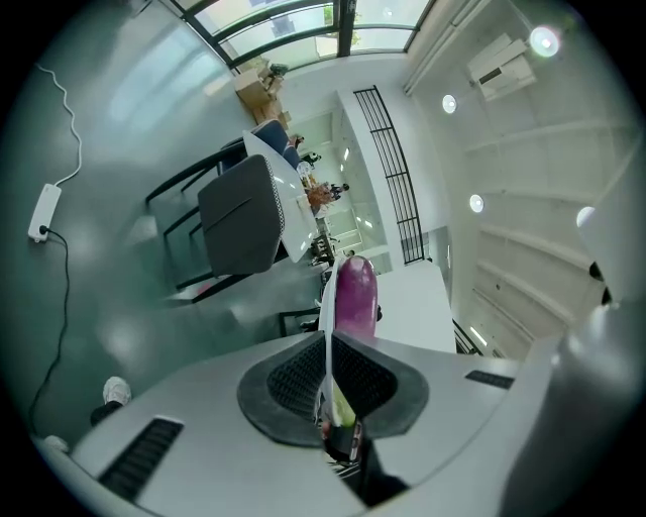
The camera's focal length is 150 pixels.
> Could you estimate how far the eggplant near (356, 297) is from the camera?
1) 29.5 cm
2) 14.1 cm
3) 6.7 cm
2
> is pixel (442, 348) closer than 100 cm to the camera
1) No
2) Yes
1
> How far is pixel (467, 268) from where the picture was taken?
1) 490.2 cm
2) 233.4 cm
1
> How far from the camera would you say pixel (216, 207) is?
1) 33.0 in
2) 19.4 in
2
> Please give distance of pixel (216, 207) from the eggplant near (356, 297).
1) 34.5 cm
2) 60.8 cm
2
